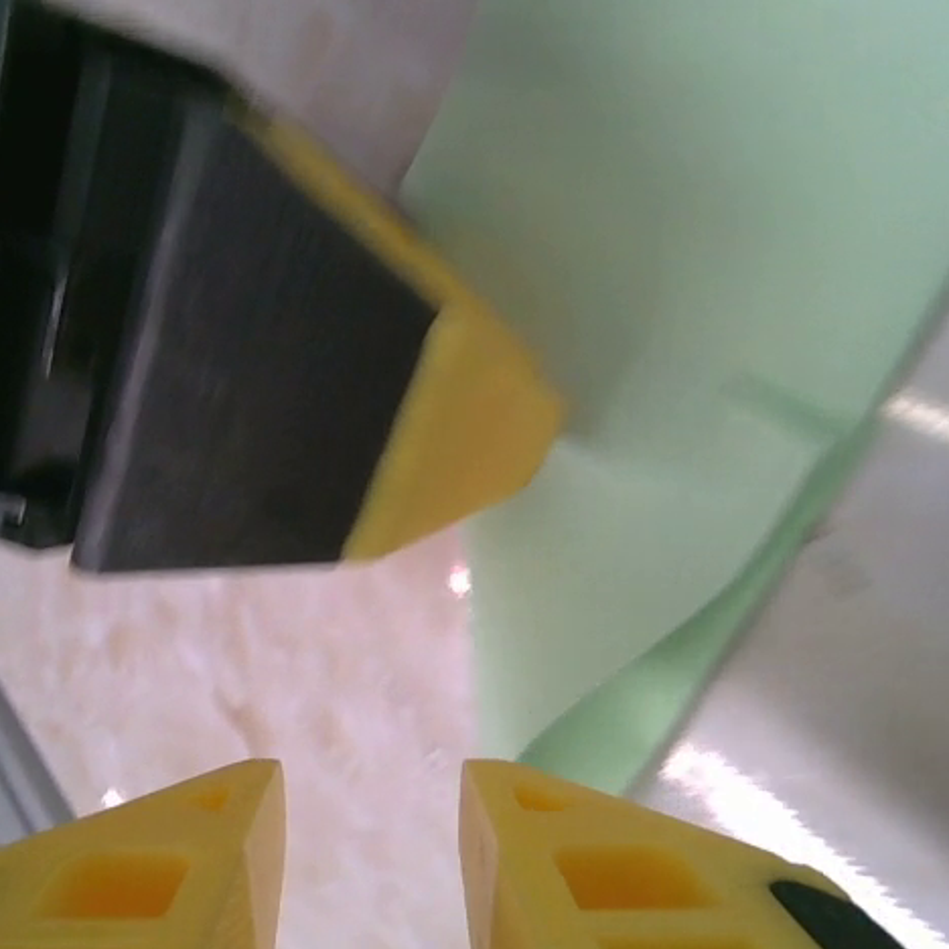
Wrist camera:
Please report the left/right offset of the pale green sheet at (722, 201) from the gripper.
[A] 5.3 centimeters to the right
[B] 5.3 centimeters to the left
A
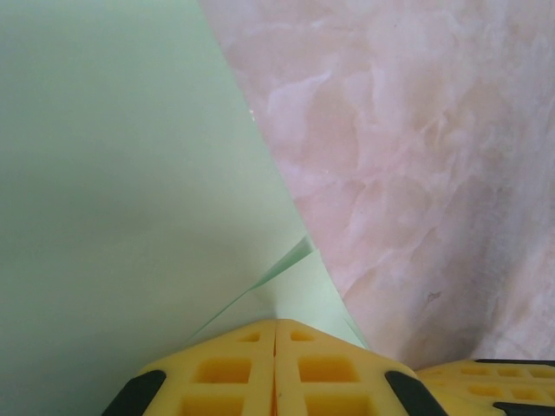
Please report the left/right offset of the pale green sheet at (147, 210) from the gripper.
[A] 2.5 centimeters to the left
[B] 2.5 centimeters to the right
A
